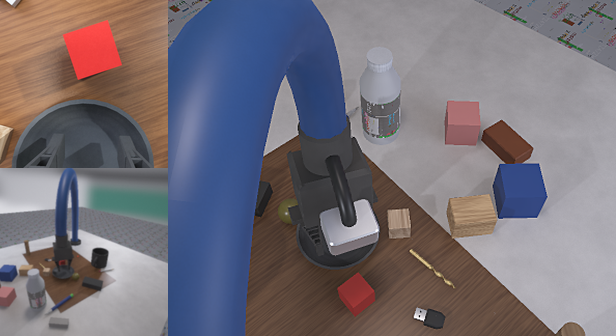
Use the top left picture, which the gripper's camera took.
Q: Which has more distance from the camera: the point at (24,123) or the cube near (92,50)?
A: The point at (24,123)
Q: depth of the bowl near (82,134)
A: 12.1 cm
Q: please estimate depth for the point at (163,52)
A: 12.2 cm
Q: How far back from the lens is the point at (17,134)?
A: 12.5 cm
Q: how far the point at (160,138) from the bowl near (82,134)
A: 6.3 cm
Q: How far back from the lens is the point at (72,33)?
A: 9.4 cm
